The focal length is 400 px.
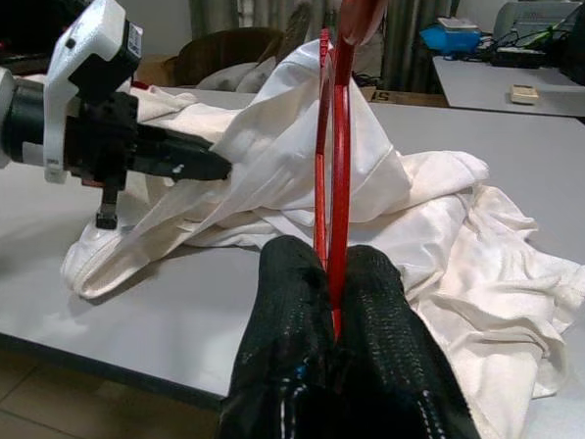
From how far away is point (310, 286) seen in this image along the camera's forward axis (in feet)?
0.23

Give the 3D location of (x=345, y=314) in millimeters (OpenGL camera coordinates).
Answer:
(10, -17, -72)

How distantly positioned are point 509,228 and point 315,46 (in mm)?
221

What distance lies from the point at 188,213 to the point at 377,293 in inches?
10.06

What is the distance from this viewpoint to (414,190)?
302mm

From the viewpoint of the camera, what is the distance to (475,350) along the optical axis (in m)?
0.23

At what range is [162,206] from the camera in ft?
0.94

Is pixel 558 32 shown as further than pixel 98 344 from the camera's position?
Yes

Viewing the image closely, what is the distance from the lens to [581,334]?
0.26 m

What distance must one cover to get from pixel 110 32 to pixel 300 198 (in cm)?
16.7

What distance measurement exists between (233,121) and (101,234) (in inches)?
5.10

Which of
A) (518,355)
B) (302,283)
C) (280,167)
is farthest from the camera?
(280,167)

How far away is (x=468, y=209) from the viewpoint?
0.32 m

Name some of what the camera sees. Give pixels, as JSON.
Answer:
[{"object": "red hanger", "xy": [342, 117]}]

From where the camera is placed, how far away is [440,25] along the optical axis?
1.36 metres

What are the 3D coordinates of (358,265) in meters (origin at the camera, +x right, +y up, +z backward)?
(0.014, -0.010, -0.082)

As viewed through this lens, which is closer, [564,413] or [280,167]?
[564,413]

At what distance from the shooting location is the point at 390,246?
10.91 inches
